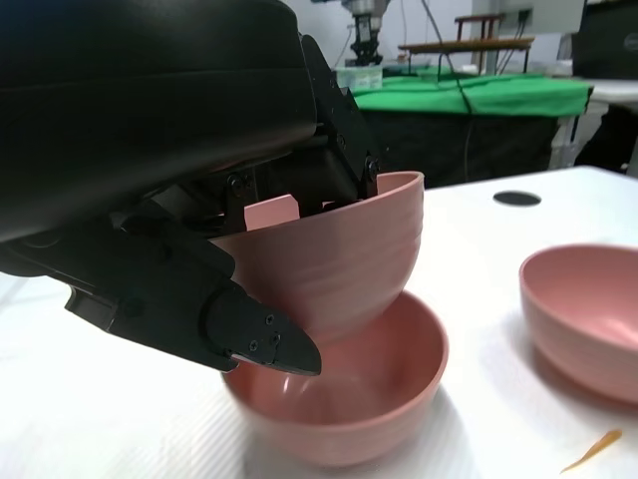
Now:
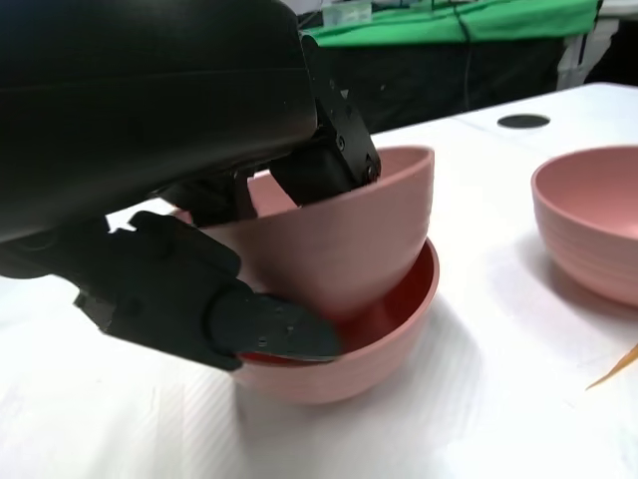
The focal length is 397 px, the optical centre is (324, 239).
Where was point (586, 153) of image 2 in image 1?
[569, 248]
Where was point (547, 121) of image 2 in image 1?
[538, 200]
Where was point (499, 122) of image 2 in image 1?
[495, 197]
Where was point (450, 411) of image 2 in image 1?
out of view
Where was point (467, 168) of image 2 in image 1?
[463, 241]
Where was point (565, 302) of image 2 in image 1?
[546, 385]
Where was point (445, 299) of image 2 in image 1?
hidden
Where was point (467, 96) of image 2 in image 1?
[466, 165]
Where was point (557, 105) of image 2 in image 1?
[549, 185]
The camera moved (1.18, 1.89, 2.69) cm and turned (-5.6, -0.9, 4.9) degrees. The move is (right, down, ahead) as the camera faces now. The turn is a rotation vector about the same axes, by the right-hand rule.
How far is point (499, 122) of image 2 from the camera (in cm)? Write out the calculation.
Match in image 1: (495, 197)
Lens distortion: small
Corrected for the turn = (495, 197) rotated by (5.6, 0.9, -4.9) degrees = (499, 142)
Disparity in y = 142 - 122 = 20 px
Pixels from centre = 142 - 239 = -97 px
Depth = (focal length * move down - pixels from centre * move ahead) / disparity = (397 * 1.89 - (-97) * 2.69) / 20 = (750.33 - (-260.93)) / 20 = 1011.26 / 20 = 50.6 cm
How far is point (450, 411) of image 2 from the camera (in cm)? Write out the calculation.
Match in image 1: out of view, so can't triangulate
Estimated depth ~ 17.6 cm
